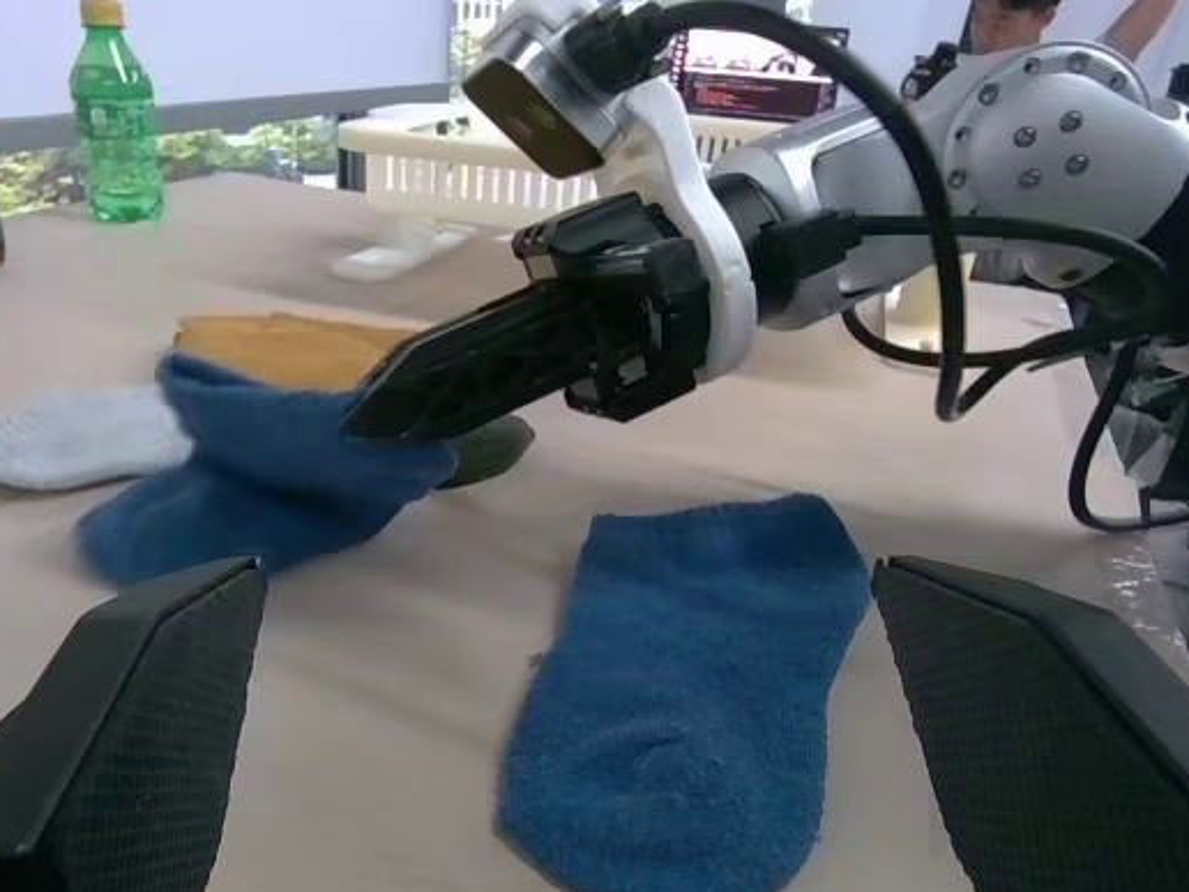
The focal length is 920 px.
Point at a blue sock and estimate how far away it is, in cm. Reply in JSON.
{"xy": [662, 775], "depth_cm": 21.6}
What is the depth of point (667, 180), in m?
0.25
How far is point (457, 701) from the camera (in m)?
0.25
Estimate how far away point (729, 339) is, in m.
0.26
